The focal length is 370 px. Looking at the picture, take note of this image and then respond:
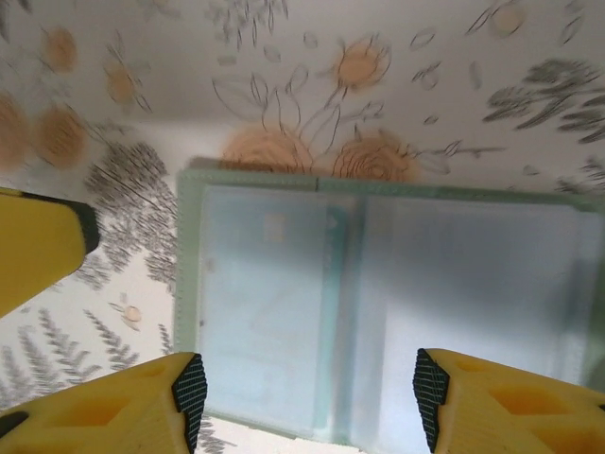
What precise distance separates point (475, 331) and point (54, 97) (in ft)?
0.67

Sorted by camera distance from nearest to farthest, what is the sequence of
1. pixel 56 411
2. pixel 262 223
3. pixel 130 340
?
pixel 56 411 < pixel 262 223 < pixel 130 340

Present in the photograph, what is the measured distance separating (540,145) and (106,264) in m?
0.18

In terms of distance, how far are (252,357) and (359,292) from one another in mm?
51

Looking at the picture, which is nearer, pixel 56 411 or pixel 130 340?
pixel 56 411

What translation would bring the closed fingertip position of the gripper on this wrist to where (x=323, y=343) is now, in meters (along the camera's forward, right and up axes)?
(0.044, 0.006, -0.008)

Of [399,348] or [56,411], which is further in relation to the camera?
[399,348]

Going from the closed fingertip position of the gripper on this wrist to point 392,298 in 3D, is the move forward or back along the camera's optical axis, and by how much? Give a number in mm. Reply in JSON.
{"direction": "forward", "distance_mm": 34}

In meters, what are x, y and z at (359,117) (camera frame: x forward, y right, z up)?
(0.133, 0.020, 0.039)

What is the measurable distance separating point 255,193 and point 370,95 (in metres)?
0.06

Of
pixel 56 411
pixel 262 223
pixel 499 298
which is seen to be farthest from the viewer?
pixel 262 223

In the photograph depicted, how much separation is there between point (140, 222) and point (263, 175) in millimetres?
64

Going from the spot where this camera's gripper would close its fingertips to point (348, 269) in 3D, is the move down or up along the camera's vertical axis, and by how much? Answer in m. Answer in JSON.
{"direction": "up", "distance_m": 0.021}

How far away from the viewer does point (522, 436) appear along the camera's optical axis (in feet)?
0.18

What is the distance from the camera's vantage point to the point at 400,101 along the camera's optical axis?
12.9 centimetres

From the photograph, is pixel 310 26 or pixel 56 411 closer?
pixel 56 411

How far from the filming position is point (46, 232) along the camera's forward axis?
8.6 cm

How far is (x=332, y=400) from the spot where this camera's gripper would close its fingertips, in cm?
5.6

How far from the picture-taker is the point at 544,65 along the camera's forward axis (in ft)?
0.38

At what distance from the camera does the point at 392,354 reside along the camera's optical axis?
0.13m

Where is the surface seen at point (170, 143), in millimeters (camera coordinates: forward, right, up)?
(156, -57, 35)

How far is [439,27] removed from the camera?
0.403 feet

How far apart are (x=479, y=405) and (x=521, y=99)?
99mm

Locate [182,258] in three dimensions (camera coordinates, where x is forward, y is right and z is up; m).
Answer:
(0.158, -0.052, -0.014)

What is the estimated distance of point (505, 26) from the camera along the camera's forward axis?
11.7 cm

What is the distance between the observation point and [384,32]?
128 mm

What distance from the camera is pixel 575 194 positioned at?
0.12 meters
